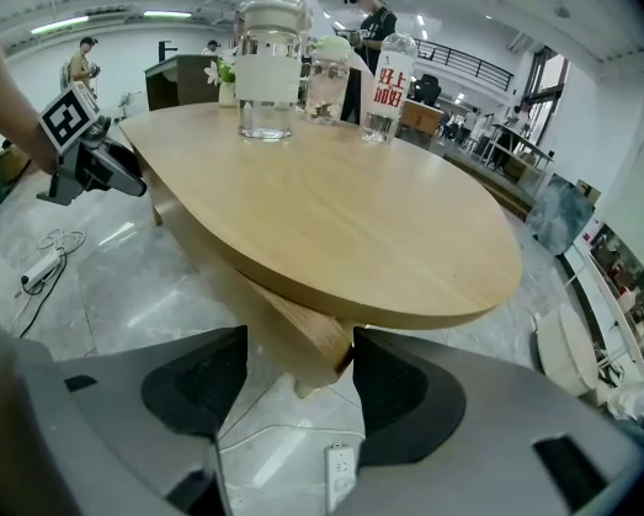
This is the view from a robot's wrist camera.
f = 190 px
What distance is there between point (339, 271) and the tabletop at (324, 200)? 5.6 cm.
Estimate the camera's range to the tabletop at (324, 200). 11.6 cm.
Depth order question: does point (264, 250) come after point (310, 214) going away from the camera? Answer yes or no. No.
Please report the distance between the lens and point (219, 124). 23.3 cm.
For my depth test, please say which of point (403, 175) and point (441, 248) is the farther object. Point (403, 175).
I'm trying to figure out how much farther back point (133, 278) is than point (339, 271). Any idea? 36.7 cm.
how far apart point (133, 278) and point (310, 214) 72.0 cm.
